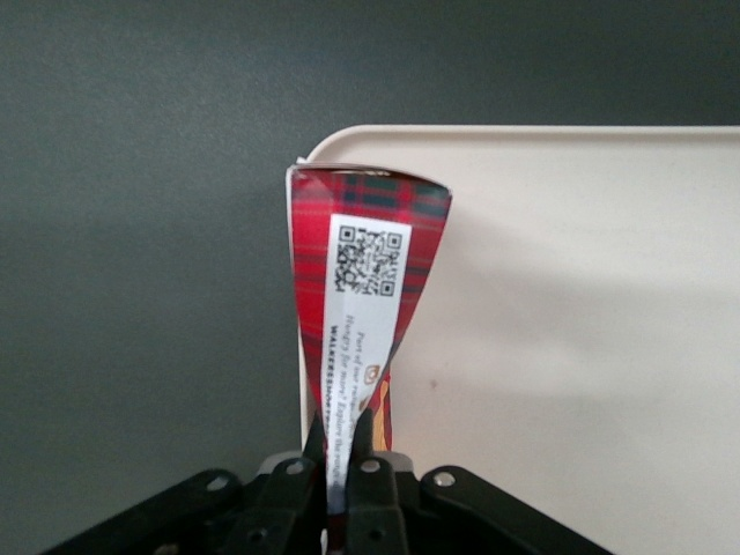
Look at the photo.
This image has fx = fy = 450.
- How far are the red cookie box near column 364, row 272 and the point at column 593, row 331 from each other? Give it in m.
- 0.168 m
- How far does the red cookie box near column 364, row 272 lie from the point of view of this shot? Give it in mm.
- 109 mm
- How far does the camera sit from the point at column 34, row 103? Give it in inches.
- 8.5 in
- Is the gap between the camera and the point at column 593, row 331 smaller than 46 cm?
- Yes
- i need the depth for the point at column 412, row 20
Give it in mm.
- 208 mm
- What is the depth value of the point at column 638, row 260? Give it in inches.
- 8.8 in
